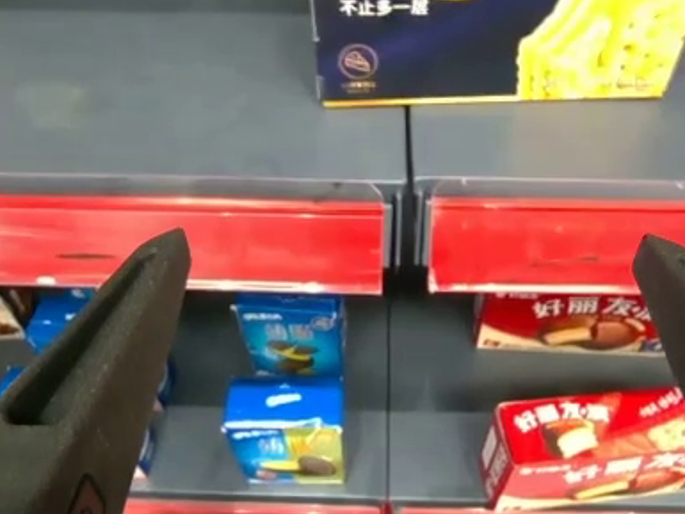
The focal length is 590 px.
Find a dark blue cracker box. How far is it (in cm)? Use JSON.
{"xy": [283, 417], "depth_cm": 47.9}
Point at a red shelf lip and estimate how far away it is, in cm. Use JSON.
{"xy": [513, 242], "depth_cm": 25.2}
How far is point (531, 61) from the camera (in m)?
0.267
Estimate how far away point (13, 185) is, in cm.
25.0
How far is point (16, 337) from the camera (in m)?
0.658
